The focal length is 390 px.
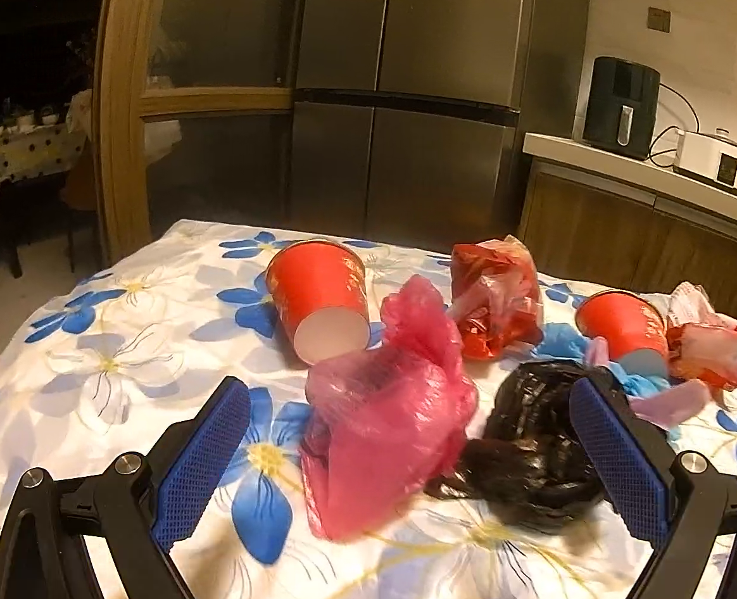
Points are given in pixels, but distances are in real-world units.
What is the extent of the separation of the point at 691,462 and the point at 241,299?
0.321m

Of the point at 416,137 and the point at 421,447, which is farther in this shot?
the point at 416,137

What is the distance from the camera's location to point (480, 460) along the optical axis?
0.174 meters

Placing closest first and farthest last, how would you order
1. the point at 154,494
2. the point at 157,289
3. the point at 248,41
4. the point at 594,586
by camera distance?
the point at 154,494
the point at 594,586
the point at 157,289
the point at 248,41

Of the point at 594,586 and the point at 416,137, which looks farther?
the point at 416,137

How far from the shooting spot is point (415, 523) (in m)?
0.159

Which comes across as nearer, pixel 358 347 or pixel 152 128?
pixel 358 347

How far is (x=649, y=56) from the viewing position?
2.900 ft

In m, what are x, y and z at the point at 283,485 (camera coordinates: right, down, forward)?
(-0.042, 0.090, 0.172)

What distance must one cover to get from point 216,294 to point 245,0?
1.108 m

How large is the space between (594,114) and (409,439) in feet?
3.852

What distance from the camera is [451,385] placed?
0.160 m

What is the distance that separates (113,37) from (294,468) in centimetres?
103.7

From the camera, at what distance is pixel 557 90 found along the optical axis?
2.996 feet

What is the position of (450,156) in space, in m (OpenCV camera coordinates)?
(0.183, -0.325, 0.833)

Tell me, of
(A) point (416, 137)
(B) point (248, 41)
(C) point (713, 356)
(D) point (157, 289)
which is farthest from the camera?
(B) point (248, 41)

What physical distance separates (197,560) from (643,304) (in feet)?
1.123

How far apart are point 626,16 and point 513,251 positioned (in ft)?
4.476

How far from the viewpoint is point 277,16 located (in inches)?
40.30

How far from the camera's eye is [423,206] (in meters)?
0.926

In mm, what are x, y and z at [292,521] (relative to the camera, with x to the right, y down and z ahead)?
(-37, 100, 155)

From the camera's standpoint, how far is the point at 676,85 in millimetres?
860

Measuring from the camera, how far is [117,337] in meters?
0.249
